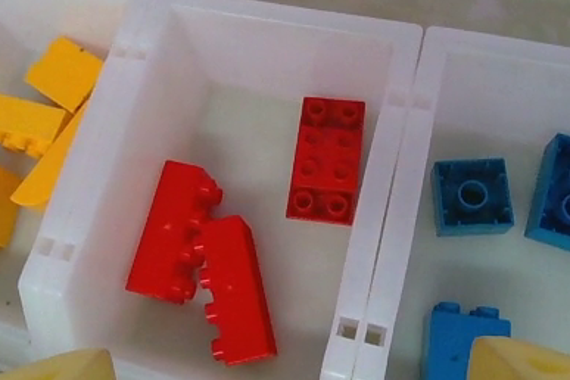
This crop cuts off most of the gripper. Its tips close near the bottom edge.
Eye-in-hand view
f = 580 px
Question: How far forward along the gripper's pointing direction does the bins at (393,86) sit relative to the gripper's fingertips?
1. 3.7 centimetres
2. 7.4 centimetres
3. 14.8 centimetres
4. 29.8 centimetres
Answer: 3

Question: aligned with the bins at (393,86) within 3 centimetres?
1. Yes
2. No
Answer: 2

